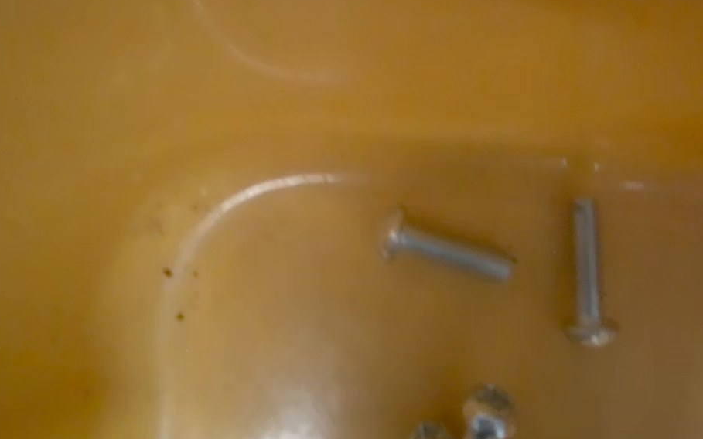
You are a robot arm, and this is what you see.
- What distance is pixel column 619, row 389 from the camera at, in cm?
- 9.1 centimeters.
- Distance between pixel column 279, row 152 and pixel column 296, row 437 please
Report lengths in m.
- 0.051 meters.
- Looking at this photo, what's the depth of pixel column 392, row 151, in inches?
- 3.7 inches.
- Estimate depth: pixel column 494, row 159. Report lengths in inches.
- 3.6 inches.
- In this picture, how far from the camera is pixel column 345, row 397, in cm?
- 9.9 centimeters.
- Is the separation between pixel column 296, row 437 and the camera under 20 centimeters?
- Yes.
